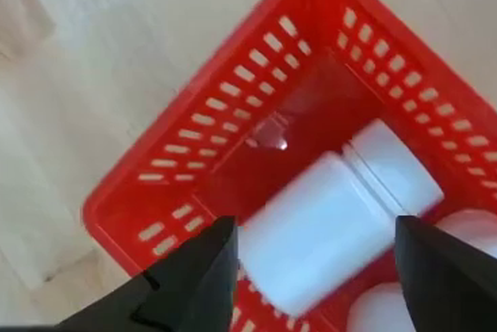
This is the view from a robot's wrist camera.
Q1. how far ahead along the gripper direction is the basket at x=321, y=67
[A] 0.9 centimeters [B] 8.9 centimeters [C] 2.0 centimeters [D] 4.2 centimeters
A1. [B] 8.9 centimeters

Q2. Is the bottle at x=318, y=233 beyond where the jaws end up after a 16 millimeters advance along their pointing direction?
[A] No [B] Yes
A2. [B] Yes

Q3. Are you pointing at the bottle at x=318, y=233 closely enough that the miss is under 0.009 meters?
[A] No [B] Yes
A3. [A] No

